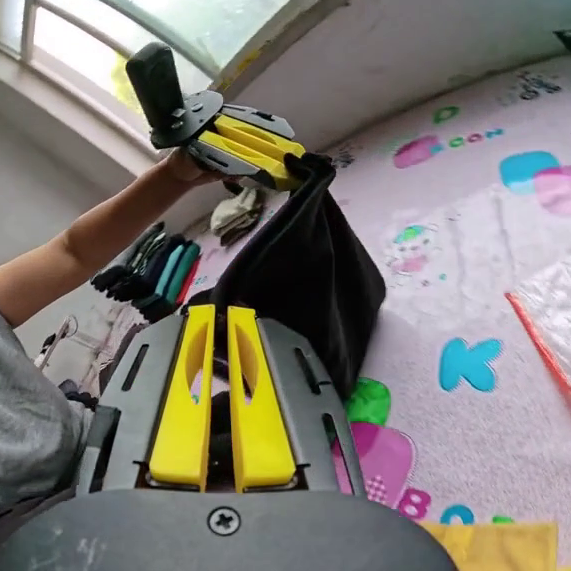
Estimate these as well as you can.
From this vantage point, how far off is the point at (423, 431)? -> 329 millimeters
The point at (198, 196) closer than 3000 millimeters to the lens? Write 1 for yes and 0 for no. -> 1
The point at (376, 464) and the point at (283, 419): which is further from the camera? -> The point at (376, 464)
